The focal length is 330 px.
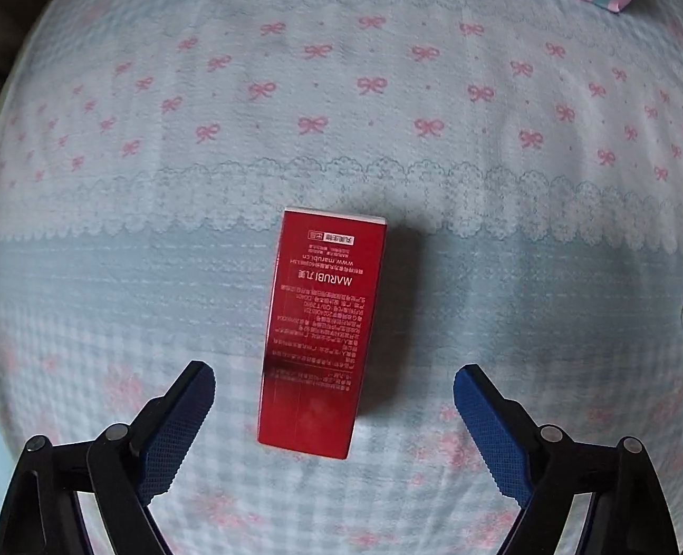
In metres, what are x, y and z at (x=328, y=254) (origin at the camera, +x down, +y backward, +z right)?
(-0.008, -0.118, -0.005)

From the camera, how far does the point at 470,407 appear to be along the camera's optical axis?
0.313 ft

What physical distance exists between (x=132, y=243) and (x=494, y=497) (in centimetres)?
26.9

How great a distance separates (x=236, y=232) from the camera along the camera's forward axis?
0.158m

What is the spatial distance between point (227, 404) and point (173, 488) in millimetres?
95

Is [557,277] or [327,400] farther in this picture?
[557,277]

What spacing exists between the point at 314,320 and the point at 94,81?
254 millimetres

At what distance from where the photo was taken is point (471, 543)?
152mm

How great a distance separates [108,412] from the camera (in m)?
0.171

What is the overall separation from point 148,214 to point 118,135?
0.068m

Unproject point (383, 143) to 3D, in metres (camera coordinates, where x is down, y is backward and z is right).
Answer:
(-0.066, -0.150, 0.021)

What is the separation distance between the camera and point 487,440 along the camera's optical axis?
8.0cm

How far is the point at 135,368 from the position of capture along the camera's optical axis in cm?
16.7

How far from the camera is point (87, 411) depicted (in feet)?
0.572

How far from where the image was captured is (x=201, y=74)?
156 millimetres

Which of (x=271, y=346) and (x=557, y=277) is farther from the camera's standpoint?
(x=557, y=277)

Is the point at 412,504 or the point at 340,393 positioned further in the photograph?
the point at 412,504
